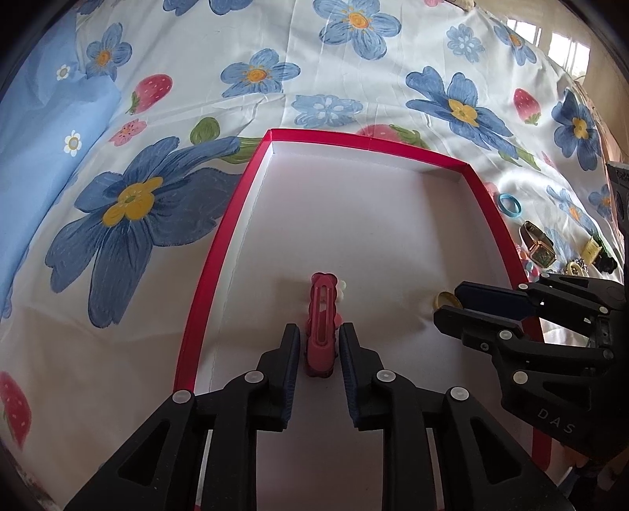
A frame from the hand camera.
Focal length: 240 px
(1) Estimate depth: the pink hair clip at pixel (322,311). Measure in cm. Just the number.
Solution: 13.1
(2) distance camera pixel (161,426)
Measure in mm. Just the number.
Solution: 51
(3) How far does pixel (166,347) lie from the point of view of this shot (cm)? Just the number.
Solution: 12.5
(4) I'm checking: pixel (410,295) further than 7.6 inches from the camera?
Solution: nope
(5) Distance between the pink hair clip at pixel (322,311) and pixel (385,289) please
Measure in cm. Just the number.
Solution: 4.6
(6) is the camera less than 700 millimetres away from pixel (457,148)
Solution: yep
